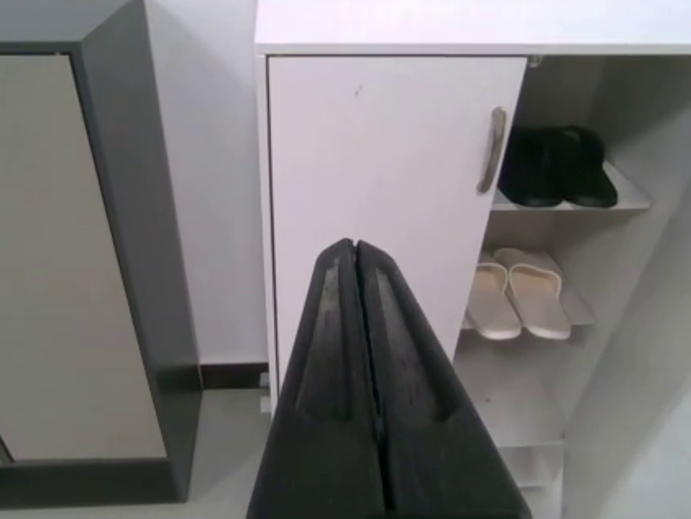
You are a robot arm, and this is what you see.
Please report the distance between the lens and point column 396, row 64. No need to be exact. Reply in plain English.
The camera sees point column 396, row 64 at a depth of 0.51 meters.

Is point column 294, row 84 or point column 276, row 317 the nearer one? Reply in plain English.
Of point column 294, row 84 and point column 276, row 317, the lower depth value goes to point column 294, row 84.

distance from point column 220, row 334 to point column 688, row 73? No need to be exact. Reply in plain English.
In the real scene, point column 220, row 334 and point column 688, row 73 are separated by 0.83 meters, point to point.

Tell me whether point column 688, row 73 is closer to the camera than point column 220, row 334. (Y/N)
Y

I want to know how far point column 488, row 142 is from the camera. No need to be exact. Reply in plain English.
The distance from the camera to point column 488, row 142 comes out to 0.57 meters.

How far away from the viewer does point column 97, row 28 sit? No need to be exact. Reply in plain English.
Seen from the camera, point column 97, row 28 lies at a depth of 0.51 meters.

